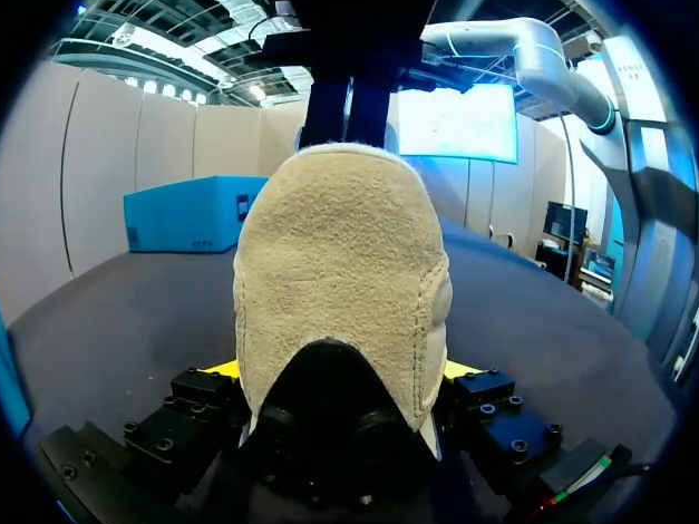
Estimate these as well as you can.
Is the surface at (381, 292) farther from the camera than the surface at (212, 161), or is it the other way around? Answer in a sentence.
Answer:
My answer is the surface at (212, 161).
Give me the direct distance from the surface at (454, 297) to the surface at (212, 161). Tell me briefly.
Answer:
Best guess: 2.70 meters.
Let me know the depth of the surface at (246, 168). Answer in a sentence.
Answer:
It's 2.41 meters away.
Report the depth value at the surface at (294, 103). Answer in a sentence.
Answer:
The surface at (294, 103) sits about 2.21 meters away.
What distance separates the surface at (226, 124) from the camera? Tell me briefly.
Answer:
Roughly 2.05 meters.
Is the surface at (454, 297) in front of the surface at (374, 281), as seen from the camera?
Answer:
Nope.
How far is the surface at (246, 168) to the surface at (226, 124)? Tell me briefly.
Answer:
~0.61 meters
